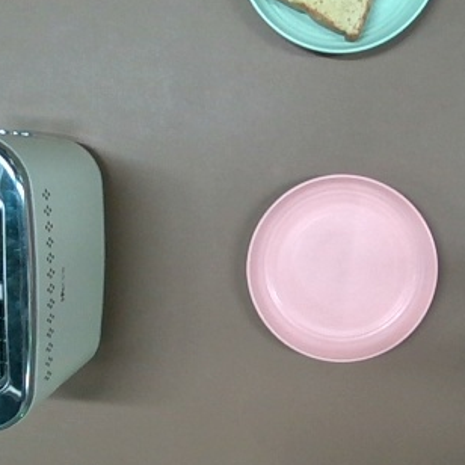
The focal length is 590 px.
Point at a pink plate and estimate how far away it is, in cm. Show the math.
Position in the image: (341, 263)
Opposite edges: (276, 335), (408, 202)
Apparent size = sqrt((408 - 276)**2 + (335 - 202)**2) = 187 px
Real size ~ 19.8 cm
Distance = focal length * real size / apparent size = 590 * 19.8 / 187 = 62.5 cm
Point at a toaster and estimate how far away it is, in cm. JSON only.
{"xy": [2, 203], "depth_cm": 44.8}
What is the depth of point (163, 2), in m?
0.580
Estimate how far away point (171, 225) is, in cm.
62.6
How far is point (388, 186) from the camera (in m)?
0.613
